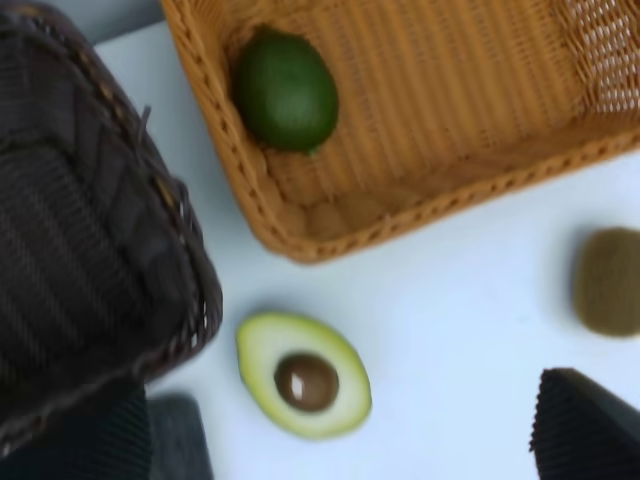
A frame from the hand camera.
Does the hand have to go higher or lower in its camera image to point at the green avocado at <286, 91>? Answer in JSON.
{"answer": "up"}
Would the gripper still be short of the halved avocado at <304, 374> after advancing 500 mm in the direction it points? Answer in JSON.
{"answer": false}
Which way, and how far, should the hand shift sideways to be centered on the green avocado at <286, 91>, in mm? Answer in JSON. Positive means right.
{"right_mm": -24}
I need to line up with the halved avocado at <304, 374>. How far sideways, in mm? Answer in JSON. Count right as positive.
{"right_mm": -15}
